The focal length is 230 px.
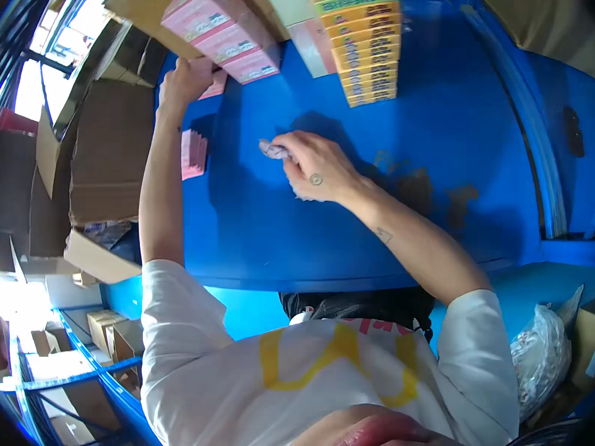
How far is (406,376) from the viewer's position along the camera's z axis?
7.68 inches

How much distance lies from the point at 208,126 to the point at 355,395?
1.690 ft

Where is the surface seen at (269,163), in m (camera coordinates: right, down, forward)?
(-0.046, -0.097, 0.365)

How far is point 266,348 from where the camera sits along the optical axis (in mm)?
271

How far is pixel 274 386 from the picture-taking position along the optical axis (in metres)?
0.20

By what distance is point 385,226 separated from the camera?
27.1cm

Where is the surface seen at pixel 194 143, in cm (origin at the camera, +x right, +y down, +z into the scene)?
(-20.2, -15.2, 39.4)

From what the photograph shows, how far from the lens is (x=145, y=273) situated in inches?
9.55

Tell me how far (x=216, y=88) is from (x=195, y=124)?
94 millimetres

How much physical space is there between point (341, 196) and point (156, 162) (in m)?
0.26

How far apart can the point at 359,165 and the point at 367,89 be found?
0.12 m

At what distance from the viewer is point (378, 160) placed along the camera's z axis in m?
0.32

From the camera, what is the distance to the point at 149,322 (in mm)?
205

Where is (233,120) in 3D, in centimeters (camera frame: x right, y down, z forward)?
(-12.9, -20.1, 40.9)

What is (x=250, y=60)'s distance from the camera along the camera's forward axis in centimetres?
33.1

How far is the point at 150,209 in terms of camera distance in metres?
0.26

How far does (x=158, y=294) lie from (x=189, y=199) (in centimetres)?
26.2
